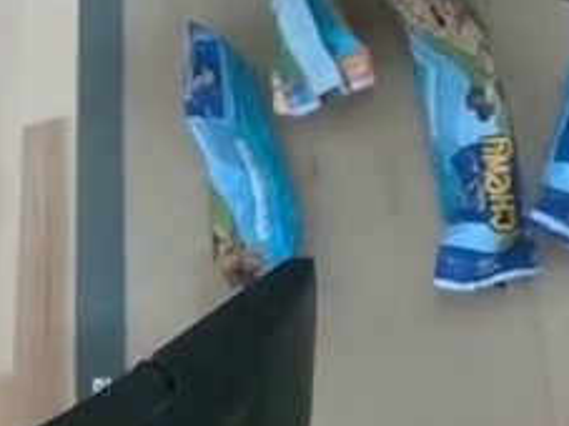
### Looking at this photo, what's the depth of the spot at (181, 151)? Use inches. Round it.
14

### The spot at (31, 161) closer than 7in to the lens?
No.

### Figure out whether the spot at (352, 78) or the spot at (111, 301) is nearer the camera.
spot at (352, 78)

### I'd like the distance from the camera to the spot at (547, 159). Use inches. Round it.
10

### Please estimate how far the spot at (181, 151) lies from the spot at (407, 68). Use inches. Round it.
4

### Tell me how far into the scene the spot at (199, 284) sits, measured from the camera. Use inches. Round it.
13

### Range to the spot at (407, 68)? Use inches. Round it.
12

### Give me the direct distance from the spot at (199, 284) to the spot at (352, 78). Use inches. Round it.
4

